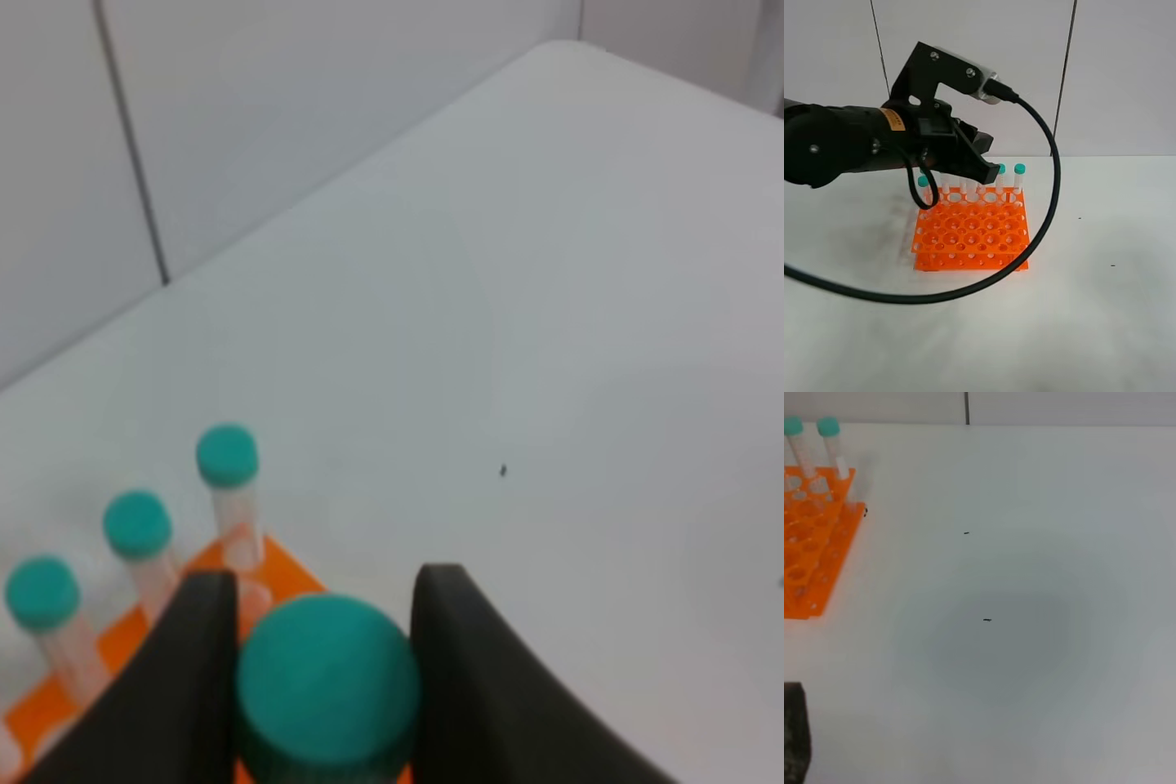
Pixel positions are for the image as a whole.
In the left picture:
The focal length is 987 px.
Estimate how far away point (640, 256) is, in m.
0.542
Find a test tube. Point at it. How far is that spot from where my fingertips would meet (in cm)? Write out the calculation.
Where the fingertips would meet: pixel (328, 639), depth ≈ 12.4 cm
Test tube: pixel (325, 694), depth ≈ 10.5 cm
Ahead = object depth - fingertip depth = 10.5 - 12.4 = -1.9 cm
Right of the fingertips ≈ -0.1 cm
Down from the fingertips ≈ 0.1 cm
Straight-line distance = √(ahead² + right² + down²) = √((-1.9)² + (-0.1)² + 0.1²) = 1.9 cm
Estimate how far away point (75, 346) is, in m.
0.522
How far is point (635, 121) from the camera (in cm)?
63.0
